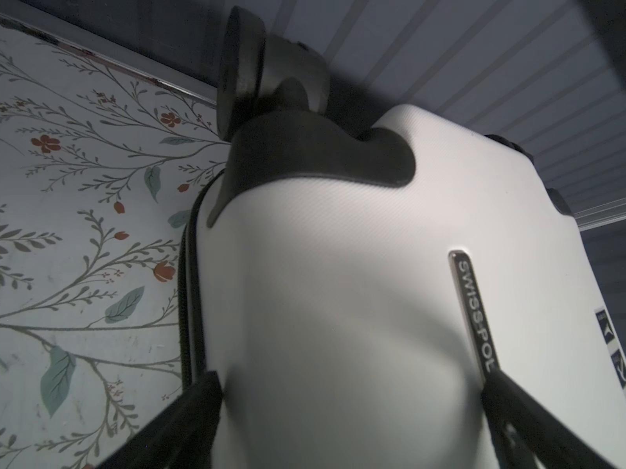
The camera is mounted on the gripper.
If the gripper were lined up over the black wheel at 240,73 but meant to reach the white shell at 342,284, which way should it shift in the image, right or left?
=> right
In the camera's view, should the gripper head left or right to get from the black wheel at 240,73 to the white shell at 342,284?
=> right
Reading the photo row by row from the top, which of the black wheel at 240,73 or the white shell at 342,284 would you reach first?
=> the black wheel
